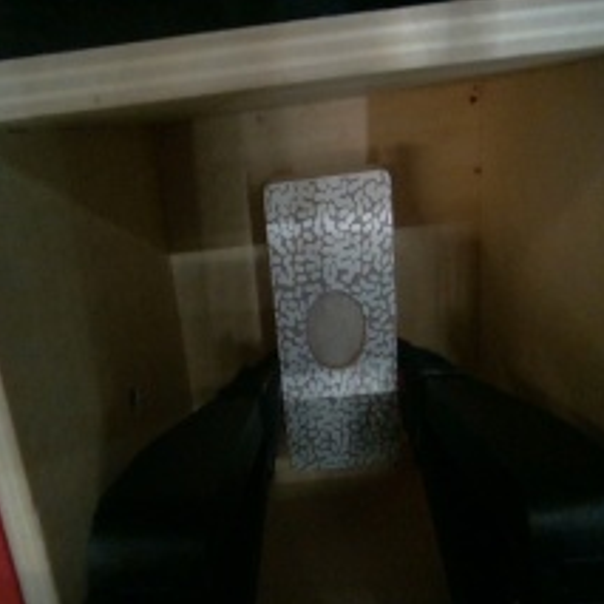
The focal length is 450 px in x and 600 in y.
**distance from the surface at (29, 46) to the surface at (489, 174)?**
~150 mm

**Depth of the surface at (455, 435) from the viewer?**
~97 mm

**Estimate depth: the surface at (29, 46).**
~146 mm

